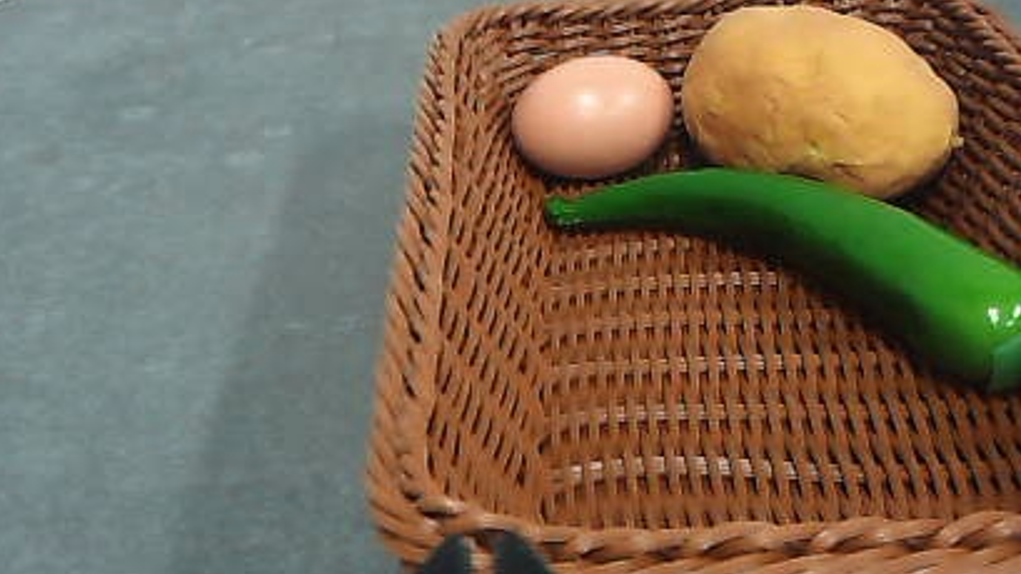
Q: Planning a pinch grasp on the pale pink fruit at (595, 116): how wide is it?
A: Best guess: 5.7 cm.
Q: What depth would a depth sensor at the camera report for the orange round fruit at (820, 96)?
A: I'd estimate 35.7 cm.
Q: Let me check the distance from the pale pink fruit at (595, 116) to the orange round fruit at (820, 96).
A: roughly 7.8 cm
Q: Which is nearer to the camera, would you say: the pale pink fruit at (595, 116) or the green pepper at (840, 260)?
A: Pretty sure it's the green pepper.
